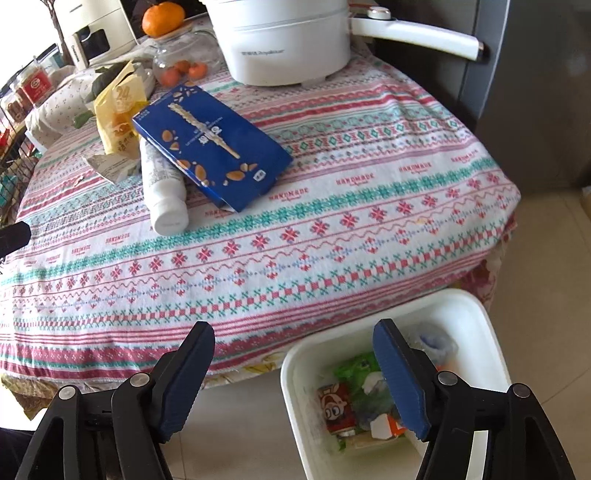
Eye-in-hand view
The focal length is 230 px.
> distance from camera to the white bin near <476, 321>? Use a full sentence.
In camera coordinates, the white bin near <476, 321> has a depth of 22.6 centimetres.
> Report the depth value at the blue snack box near <210, 144>. Use a full sentence.
The depth of the blue snack box near <210, 144> is 25.1 centimetres.
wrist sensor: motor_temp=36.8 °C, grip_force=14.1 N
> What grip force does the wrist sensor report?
14.1 N
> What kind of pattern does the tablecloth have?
Colourful stripes with small geometric motifs
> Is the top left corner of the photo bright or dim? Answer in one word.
Bright
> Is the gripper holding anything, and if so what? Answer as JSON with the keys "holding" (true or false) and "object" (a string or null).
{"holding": false, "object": null}
> what depth is the white bottle near <162, 188> at
Use a full sentence.
The white bottle near <162, 188> appears at a camera distance of 23.8 centimetres.
